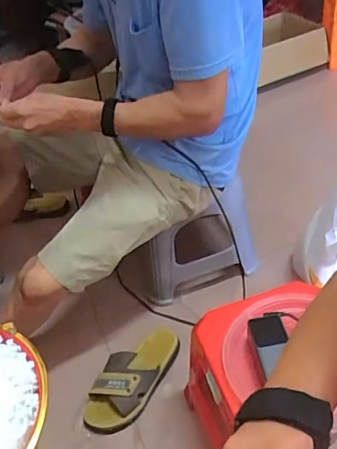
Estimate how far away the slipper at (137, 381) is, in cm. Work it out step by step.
Opposite edges: (164, 327), (97, 434)
Physical span across the view ≈ 27.8 cm
Span in pixels = √((164 − 97)² + (434 − 327)²) = 126 px
Focal length ≈ 460 px
Distance from the camera = focal length × physical span ÷ span in pixels = 460 × 27.8 ÷ 126 = 101.5 cm
